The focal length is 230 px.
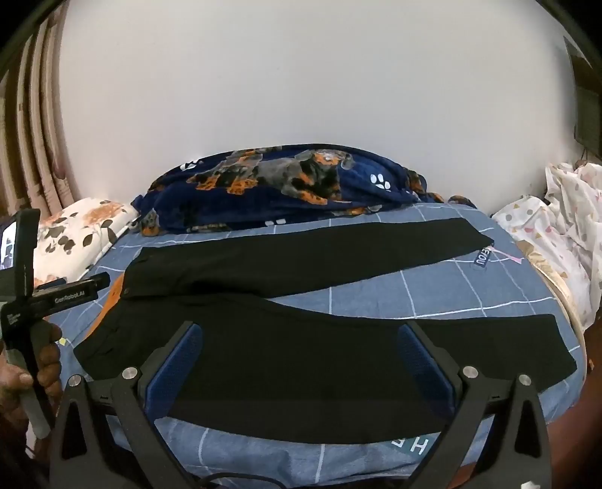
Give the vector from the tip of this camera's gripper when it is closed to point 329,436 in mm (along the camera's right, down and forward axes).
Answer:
(27, 136, 41)

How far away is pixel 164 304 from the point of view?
0.34 m

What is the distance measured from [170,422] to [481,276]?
521 mm

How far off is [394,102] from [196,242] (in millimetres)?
653

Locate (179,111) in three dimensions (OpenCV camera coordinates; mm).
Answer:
(-378, -455, 552)

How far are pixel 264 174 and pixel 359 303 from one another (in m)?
0.37

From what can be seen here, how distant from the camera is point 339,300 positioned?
33.1 centimetres

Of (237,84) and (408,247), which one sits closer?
(408,247)

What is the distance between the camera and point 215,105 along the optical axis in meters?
0.55

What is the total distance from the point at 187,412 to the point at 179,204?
1.650 ft

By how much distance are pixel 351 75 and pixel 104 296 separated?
0.83 m

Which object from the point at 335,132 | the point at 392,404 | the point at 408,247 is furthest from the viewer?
the point at 335,132

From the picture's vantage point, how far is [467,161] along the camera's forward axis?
1.875 feet

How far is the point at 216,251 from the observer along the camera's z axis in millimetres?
460

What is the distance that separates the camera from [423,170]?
0.61m

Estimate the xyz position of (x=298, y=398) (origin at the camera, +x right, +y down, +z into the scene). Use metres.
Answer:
(-0.001, 0.149, 0.209)

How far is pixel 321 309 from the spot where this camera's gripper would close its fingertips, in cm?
19.9

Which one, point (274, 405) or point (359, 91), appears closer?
point (274, 405)

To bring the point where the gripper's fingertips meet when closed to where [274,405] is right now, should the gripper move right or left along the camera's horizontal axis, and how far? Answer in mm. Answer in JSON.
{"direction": "left", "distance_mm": 27}

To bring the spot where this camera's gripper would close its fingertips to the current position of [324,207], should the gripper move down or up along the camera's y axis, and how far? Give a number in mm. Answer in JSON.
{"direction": "up", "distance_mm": 146}

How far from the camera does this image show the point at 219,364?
0.25 m

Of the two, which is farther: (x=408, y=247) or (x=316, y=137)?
(x=316, y=137)

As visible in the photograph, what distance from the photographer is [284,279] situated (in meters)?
0.38

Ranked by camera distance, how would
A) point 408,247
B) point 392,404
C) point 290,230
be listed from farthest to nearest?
point 290,230 → point 408,247 → point 392,404

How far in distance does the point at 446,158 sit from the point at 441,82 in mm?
254

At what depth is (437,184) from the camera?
0.63m

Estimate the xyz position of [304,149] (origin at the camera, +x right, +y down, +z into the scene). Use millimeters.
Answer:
(15, -285, 578)
